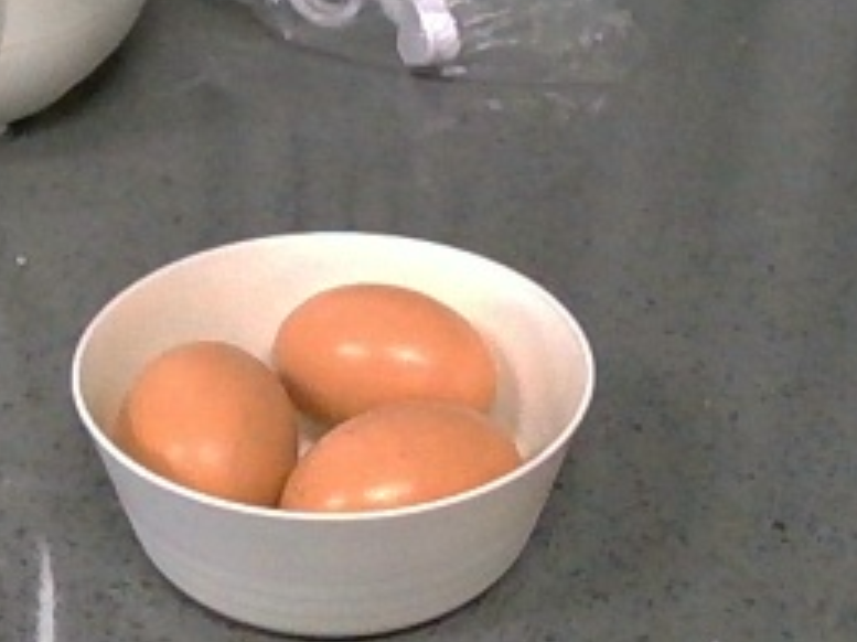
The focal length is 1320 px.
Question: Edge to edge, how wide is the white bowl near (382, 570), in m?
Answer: approx. 0.108 meters

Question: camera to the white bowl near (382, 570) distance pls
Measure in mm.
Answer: approx. 270 millimeters

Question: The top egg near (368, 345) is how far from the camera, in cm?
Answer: approx. 32.5 centimeters

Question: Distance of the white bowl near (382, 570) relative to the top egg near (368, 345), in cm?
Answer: approx. 7.1 centimeters

